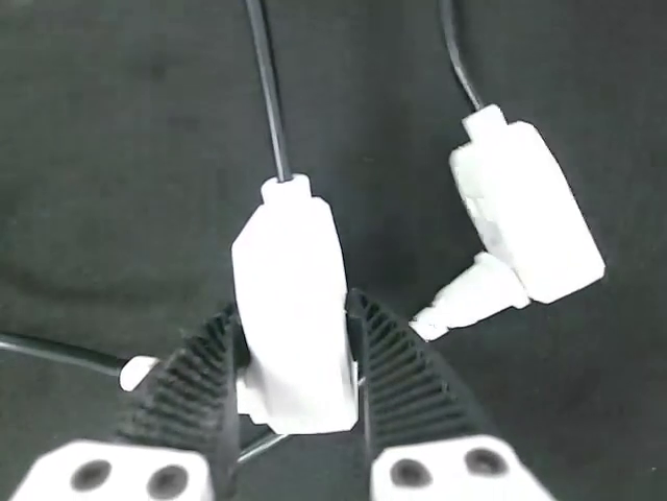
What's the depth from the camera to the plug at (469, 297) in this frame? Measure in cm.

About 14 centimetres from the camera.

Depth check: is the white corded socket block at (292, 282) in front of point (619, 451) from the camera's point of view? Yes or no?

yes

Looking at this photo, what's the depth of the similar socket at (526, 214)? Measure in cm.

Looks like 12 centimetres.

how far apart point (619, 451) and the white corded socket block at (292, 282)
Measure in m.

About 0.15 metres.

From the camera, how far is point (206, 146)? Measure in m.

Approximately 0.15 metres.

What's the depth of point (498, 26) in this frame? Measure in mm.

Estimated at 145 millimetres.

